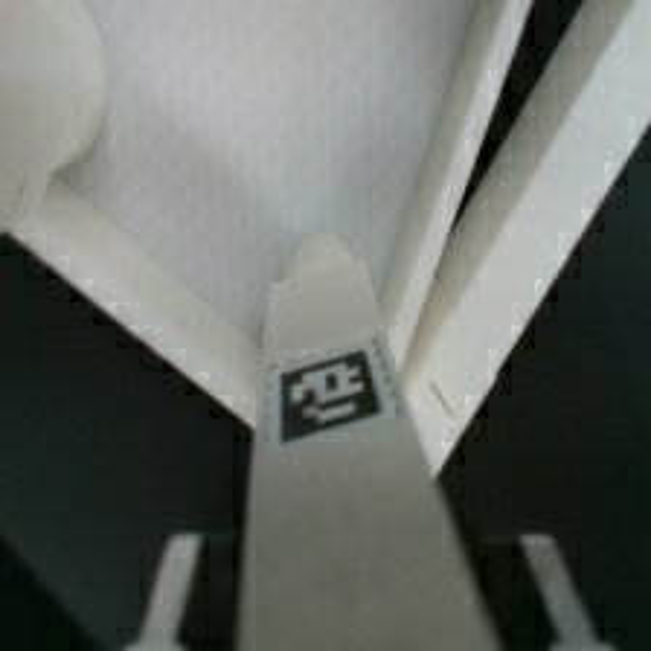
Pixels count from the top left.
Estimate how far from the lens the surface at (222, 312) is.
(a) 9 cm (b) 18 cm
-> (b)
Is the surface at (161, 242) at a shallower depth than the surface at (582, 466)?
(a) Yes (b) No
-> (a)
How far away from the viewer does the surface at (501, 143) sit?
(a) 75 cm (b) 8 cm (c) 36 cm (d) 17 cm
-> (d)
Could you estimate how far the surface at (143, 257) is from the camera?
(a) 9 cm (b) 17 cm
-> (b)
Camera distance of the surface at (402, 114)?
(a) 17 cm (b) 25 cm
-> (a)
